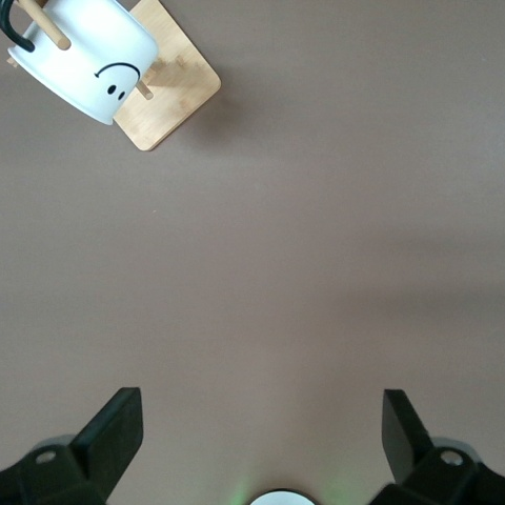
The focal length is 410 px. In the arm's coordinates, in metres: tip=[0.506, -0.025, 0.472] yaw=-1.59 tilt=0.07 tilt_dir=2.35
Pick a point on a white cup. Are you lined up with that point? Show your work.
White cup: pixel (94, 74)
Going straight down, the gripper lands at: (296, 254)
Offset right in the image ≈ -0.148 m
Offset up in the image ≈ 0.185 m
Image right, in the arm's axes = (cos(yaw), sin(yaw)) = (cos(-1.59), sin(-1.59)) = (-0.019, -1.000)
Image up, in the arm's axes = (-sin(yaw), cos(yaw)) = (1.000, -0.019)
Move = offset right × image right + offset up × image up = -0.148 × (-0.019, -1.000) + 0.185 × (1.000, -0.019) = (0.188, 0.144) m
New position = tip + move = (0.506, -0.025) + (0.188, 0.144) = (0.694, 0.119) m
Distance to move = √(0.188² + 0.144²) = 0.237 m
Lined up (within 0.02 m)? 0.237 ≥ 0.02, so no
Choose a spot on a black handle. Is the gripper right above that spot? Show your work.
Black handle: pixel (5, 28)
Going straight down, the gripper lands at: (296, 254)
Offset right in the image ≈ -0.190 m
Offset up in the image ≈ 0.207 m
Image right, in the arm's axes = (cos(yaw), sin(yaw)) = (cos(-1.59), sin(-1.59)) = (-0.019, -1.000)
Image up, in the arm's axes = (-sin(yaw), cos(yaw)) = (1.000, -0.019)
Move = offset right × image right + offset up × image up = -0.190 × (-0.019, -1.000) + 0.207 × (1.000, -0.019) = (0.211, 0.186) m
New position = tip + move = (0.506, -0.025) + (0.211, 0.186) = (0.717, 0.161) m
Distance to move = √(0.211² + 0.186²) = 0.281 m
Lined up (within 0.02 m)? 0.281 ≥ 0.02, so no
